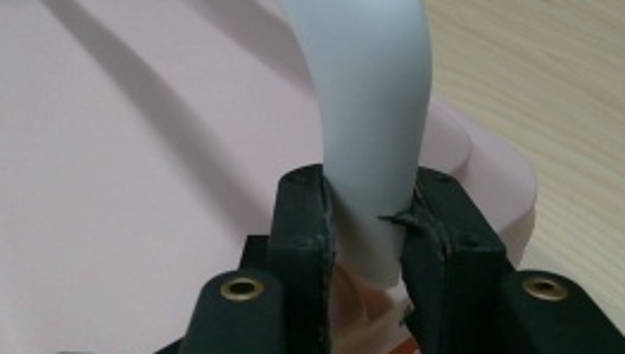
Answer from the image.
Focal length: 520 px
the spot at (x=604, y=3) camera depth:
422mm
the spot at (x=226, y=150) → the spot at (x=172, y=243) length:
39mm
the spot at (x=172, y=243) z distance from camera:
111mm
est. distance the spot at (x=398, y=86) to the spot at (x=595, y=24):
410mm
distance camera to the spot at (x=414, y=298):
87mm
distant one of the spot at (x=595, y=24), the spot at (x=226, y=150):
the spot at (x=595, y=24)
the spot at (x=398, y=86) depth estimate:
76mm
